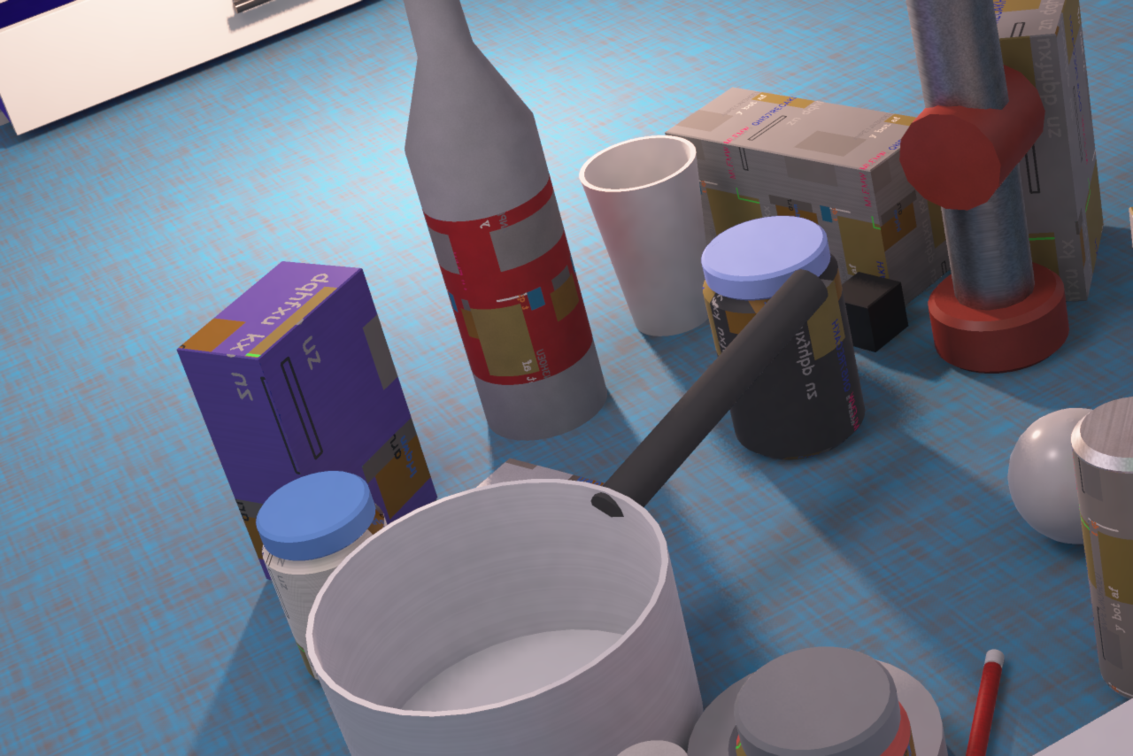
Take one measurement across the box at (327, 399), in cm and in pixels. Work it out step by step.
Actual span ≈ 10.8 cm
Opposite edges: (214, 444), (395, 373)
Apparent span = √((395 - 214)² + (444 - 373)²) = 194 px
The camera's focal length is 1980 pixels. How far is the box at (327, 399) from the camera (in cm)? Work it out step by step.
Depth = focal length · actual span / apparent span = 1980 · 10.8 / 194 = 110.2 cm
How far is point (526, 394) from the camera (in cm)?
116.4
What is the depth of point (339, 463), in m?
1.074
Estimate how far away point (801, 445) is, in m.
1.087
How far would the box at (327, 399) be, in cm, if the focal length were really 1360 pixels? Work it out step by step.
Depth = focal length · actual span / apparent span = 1360 · 10.8 / 194 = 75.7 cm
